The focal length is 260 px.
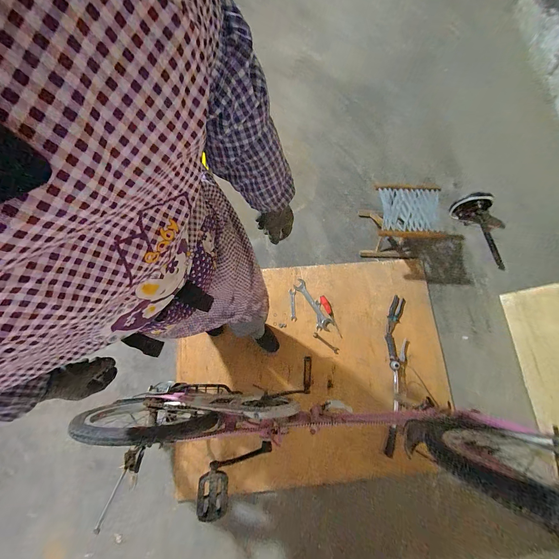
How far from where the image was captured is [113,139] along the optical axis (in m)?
0.128

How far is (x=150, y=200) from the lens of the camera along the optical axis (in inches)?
7.25

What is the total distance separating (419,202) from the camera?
1147 millimetres

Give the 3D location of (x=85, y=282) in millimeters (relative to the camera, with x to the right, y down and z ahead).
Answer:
(-129, 2, 173)

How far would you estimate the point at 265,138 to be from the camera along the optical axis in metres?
0.391

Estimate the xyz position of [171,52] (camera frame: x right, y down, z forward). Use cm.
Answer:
(-5.5, -11.5, 13.1)

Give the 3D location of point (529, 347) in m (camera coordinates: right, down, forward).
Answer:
(1.182, 0.321, 1.226)

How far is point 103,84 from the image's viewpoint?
11.5cm

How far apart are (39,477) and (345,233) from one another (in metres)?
1.742

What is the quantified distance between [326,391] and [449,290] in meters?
0.828

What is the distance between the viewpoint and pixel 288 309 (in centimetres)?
126.2

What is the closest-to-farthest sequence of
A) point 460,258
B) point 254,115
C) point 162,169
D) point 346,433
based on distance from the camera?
1. point 162,169
2. point 254,115
3. point 346,433
4. point 460,258

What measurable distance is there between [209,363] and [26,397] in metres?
0.787

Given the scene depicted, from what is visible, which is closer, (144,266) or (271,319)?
(144,266)

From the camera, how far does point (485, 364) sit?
1236 millimetres

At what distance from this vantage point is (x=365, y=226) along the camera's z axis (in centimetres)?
137.8

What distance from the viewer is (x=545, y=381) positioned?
116.0 centimetres

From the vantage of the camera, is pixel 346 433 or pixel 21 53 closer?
pixel 21 53

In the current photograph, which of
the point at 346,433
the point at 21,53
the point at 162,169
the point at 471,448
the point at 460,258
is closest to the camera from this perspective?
the point at 21,53

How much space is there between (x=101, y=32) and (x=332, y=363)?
1.256m

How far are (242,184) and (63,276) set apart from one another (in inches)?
13.58

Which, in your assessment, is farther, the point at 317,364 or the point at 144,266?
the point at 317,364

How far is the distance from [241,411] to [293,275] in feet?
2.439
